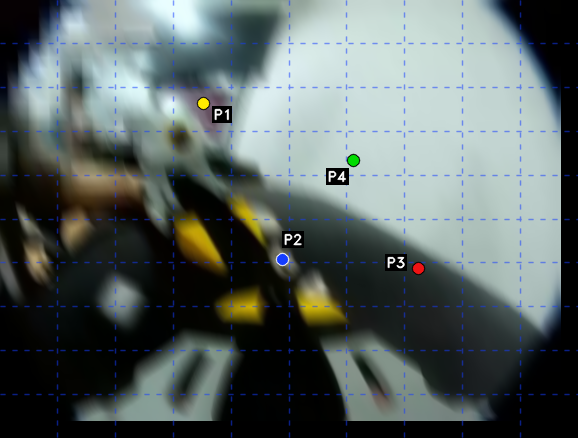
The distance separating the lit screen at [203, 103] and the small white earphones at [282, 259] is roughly 70.1 centimetres.
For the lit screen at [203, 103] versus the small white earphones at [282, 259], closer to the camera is the small white earphones.
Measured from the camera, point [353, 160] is 67.5 centimetres away.
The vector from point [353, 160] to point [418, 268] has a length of 51.4 centimetres.
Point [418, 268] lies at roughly 26.4 centimetres from the camera.
